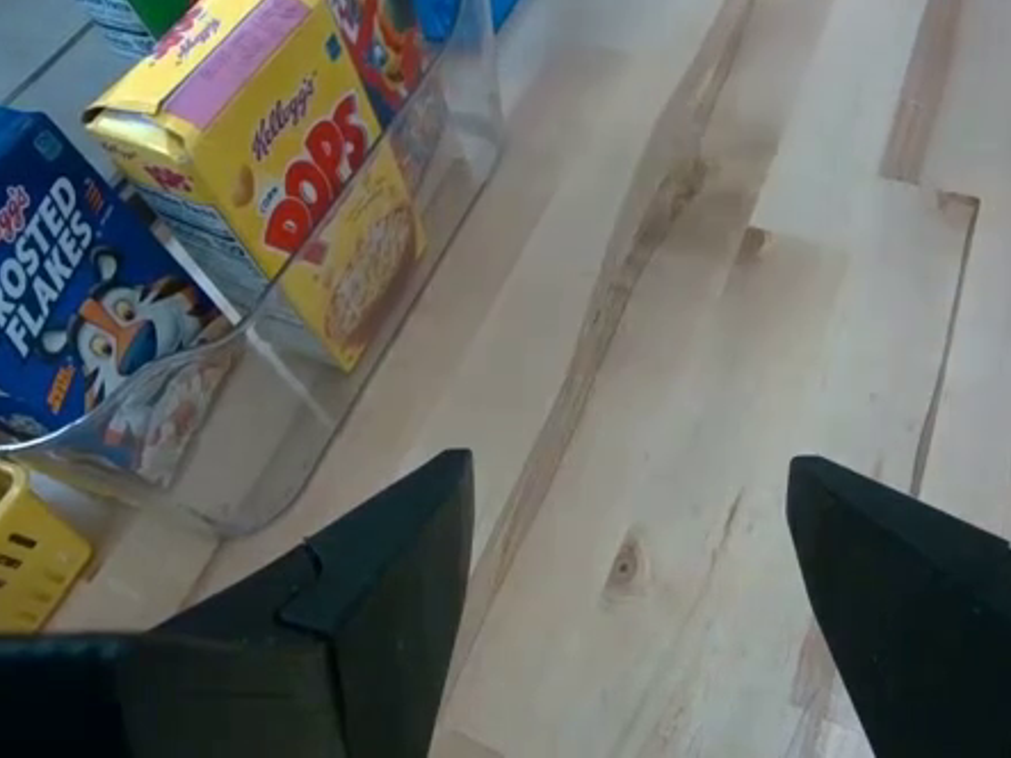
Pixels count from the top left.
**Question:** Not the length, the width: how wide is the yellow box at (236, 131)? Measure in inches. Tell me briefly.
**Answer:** The yellow box at (236, 131) measures 3.1 inches across.

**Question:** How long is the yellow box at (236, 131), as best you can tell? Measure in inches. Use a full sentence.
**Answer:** The span of the yellow box at (236, 131) along its longest direction is 4.9 inches.

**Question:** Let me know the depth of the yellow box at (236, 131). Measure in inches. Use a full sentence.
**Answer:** The camera is separated from the yellow box at (236, 131) by 8.3 inches.

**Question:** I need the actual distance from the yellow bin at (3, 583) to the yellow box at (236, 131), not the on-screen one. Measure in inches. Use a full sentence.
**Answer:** The yellow box at (236, 131) lies at a distance from the yellow bin at (3, 583) of about 6.5 inches.

